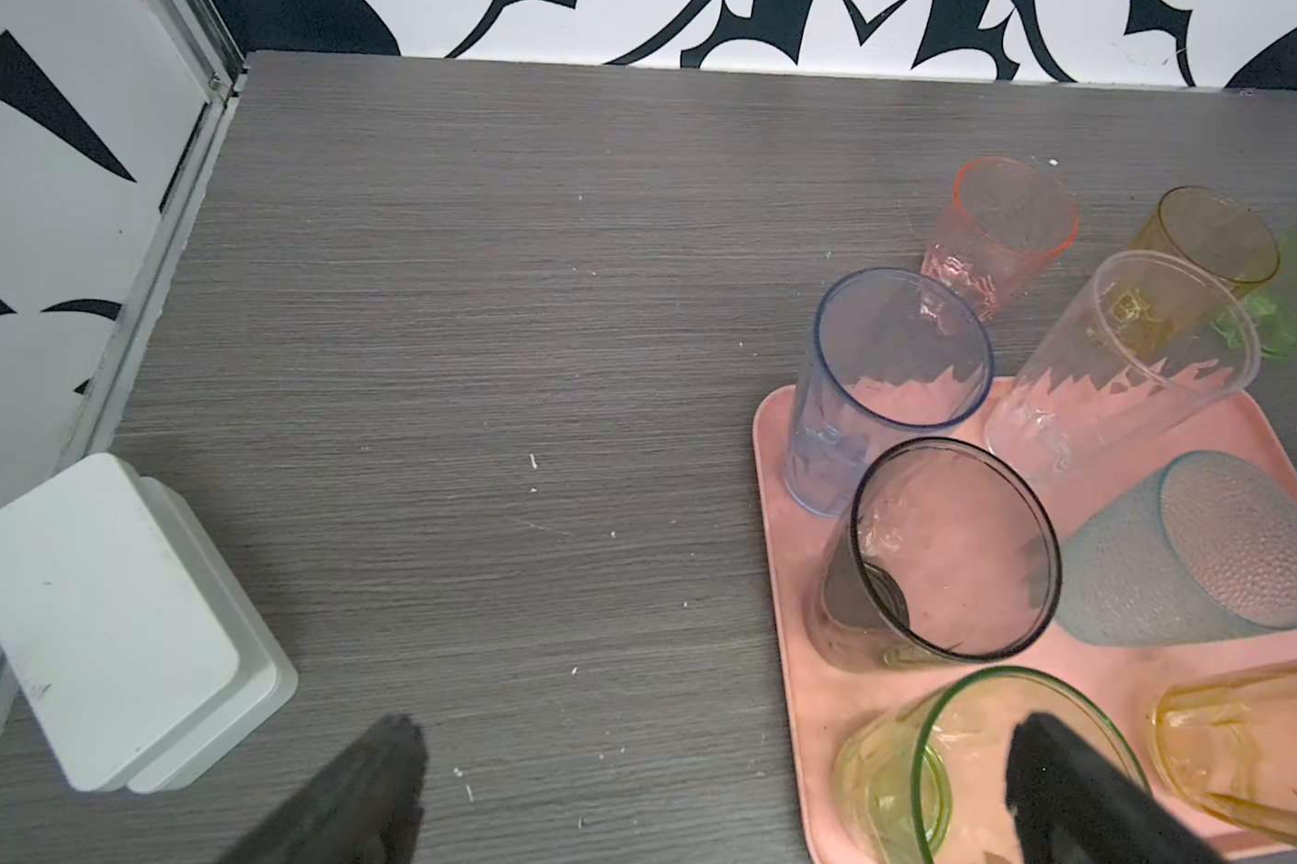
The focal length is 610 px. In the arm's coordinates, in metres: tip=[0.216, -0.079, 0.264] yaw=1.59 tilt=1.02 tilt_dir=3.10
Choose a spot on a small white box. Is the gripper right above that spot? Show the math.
Small white box: pixel (143, 653)
Going straight down, the gripper lands at: (655, 790)
Offset right in the picture ≈ -0.227 m
Offset up in the picture ≈ 0.050 m
Picture right, in the arm's axes = (cos(yaw), sin(yaw)) = (cos(1.59), sin(1.59)) = (-0.019, 1.000)
Picture up, in the arm's axes = (-sin(yaw), cos(yaw)) = (-1.000, -0.019)
Move = offset right · picture right + offset up · picture up = -0.227 · (-0.019, 1.000) + 0.050 · (-1.000, -0.019) = (-0.046, -0.228) m
Goal = tip + move = (0.216, -0.079) + (-0.046, -0.228) = (0.170, -0.307) m
Distance to move = √((-0.046)² + (-0.228)²) = 0.233 m
Lined up (within 0.02 m)? 0.233 ≥ 0.02, so no
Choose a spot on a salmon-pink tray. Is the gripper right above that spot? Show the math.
Salmon-pink tray: pixel (838, 699)
Going straight down, the gripper lands at: (655, 790)
Offset right in the picture ≈ 0.099 m
Offset up in the picture ≈ 0.040 m
Picture right, in the arm's axes = (cos(yaw), sin(yaw)) = (cos(1.59), sin(1.59)) = (-0.019, 1.000)
Picture up, in the arm's axes = (-sin(yaw), cos(yaw)) = (-1.000, -0.019)
Move = offset right · picture right + offset up · picture up = 0.099 · (-0.019, 1.000) + 0.040 · (-1.000, -0.019) = (-0.042, 0.098) m
Goal = tip + move = (0.216, -0.079) + (-0.042, 0.098) = (0.174, 0.019) m
Distance to move = √((-0.042)² + 0.098²) = 0.107 m
Lined up (within 0.02 m)? 0.107 ≥ 0.02, so no
